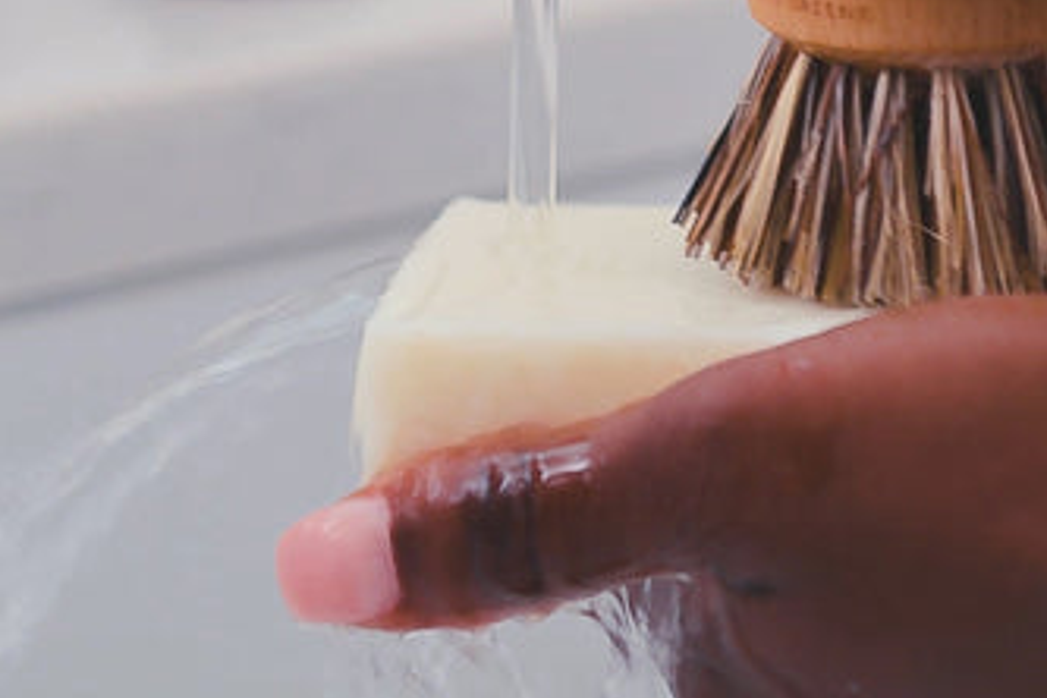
how far the bar of soap at column 548, row 322 from the wooden dish brush at column 941, row 51

Approximately 5.9 cm

How far is the bar of soap at column 548, row 322 from where the picture was taken?

Approximately 53.0 cm

How far into the scene is the wooden dish brush at column 941, row 51, counting from the camera?

Approximately 52.1 cm

How far into the scene is point column 476, row 551, counting from the camera?

Approximately 51.2 cm

Judge whether point column 825, row 139 lies more than 100 cm away from the camera.

Nope

How far from the camera would you say point column 501, row 438 is?

Approximately 52.1 cm

